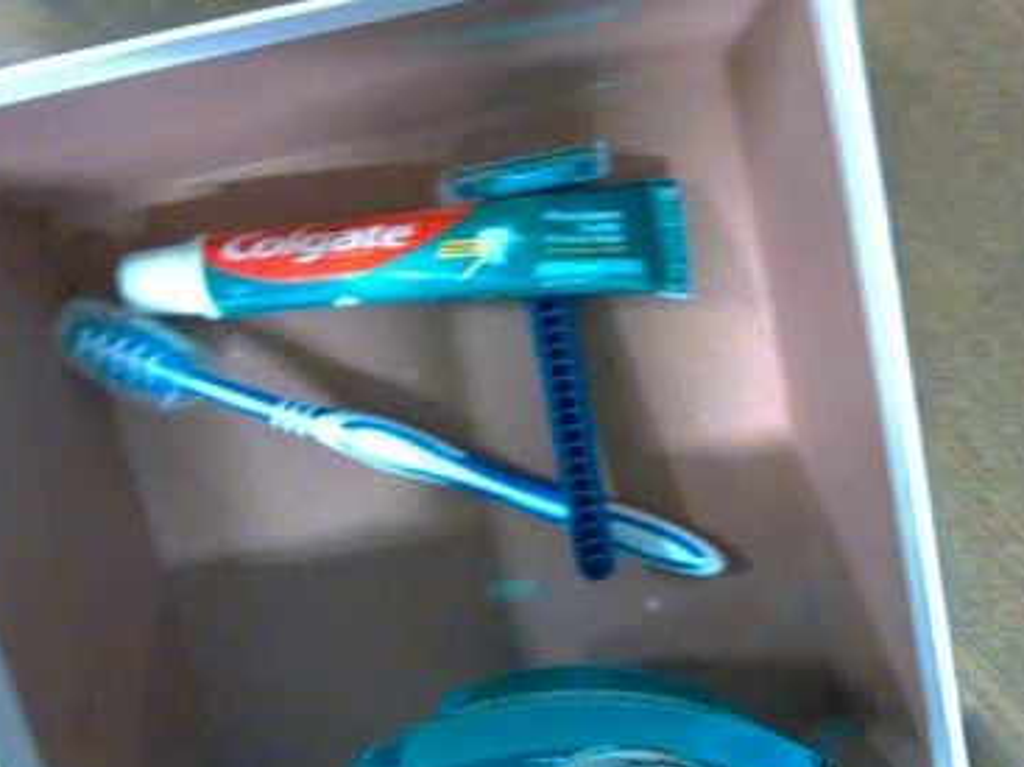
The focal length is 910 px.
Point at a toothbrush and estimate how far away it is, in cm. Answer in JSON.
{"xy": [124, 350], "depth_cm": 23.4}
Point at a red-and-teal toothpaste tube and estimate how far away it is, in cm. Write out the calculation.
Pixel: (576, 241)
Edge pixels: (120, 264), (686, 236)
Size in pixels = sqrt((686 - 120)^2 + (264 - 236)^2) = 567 px
Actual size: about 14.7 cm
Distance = focal length * actual size / size in pixels = 910 * 14.7 / 567 = 23.6 cm
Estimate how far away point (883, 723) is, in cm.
23.9
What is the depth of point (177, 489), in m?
0.258
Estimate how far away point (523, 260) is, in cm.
22.3
